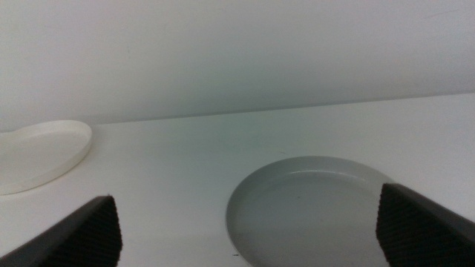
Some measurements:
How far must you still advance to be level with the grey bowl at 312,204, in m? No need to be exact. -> The grey bowl at 312,204: 0.22m.
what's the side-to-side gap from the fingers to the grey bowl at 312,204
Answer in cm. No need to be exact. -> Best guess: 8cm right.
